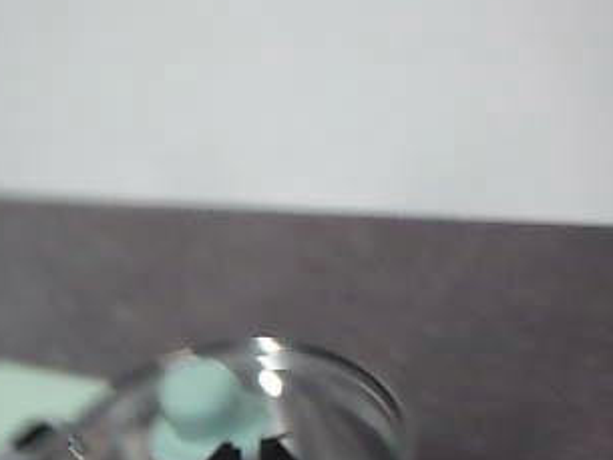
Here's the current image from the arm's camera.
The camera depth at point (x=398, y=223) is 84.0 cm.
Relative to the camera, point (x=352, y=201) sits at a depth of 88.0 cm.
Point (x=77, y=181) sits 101.4 cm from the camera.
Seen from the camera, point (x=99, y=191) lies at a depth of 100.8 cm.
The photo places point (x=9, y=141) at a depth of 102.1 cm.
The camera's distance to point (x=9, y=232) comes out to 98.3 cm.
